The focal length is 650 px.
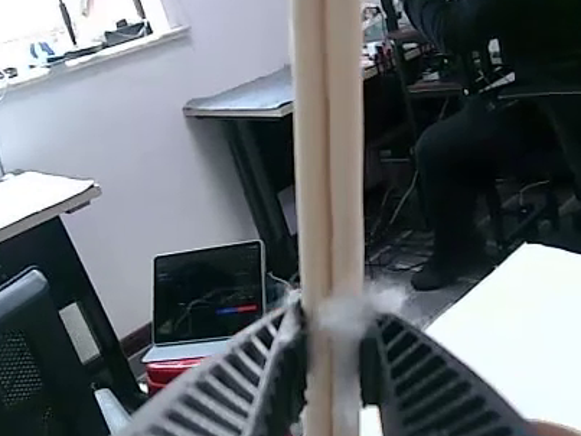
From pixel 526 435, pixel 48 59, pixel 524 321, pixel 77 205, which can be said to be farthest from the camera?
pixel 48 59

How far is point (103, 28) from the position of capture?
2.171 m

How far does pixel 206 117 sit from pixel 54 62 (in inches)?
18.85

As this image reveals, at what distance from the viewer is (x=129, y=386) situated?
189.2 cm

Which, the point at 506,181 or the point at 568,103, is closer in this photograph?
the point at 568,103

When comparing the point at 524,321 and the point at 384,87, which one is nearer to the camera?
the point at 524,321

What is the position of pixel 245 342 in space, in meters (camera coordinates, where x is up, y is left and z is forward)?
(-0.022, 0.008, 0.115)

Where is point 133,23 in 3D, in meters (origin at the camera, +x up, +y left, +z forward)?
(0.646, 0.520, 2.208)

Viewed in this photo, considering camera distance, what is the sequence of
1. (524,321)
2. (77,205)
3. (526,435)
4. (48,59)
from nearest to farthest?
(526,435) → (524,321) → (77,205) → (48,59)

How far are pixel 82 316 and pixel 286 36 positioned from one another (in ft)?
4.078

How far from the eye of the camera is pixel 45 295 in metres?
0.488

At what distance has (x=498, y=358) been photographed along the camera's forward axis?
1.748ft

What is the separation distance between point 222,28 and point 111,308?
1.018 meters

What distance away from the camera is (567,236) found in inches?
79.89

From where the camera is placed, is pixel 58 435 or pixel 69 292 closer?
pixel 58 435

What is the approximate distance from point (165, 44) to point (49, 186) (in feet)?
2.392

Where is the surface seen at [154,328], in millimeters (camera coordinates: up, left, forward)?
(-223, 273, 1367)

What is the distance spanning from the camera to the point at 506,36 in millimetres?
1616

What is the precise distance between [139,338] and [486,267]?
114.9 cm

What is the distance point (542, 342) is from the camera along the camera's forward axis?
53.3 cm

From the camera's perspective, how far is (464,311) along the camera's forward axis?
0.610m

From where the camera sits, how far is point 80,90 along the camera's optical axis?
6.736ft

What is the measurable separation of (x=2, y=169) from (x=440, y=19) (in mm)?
1293
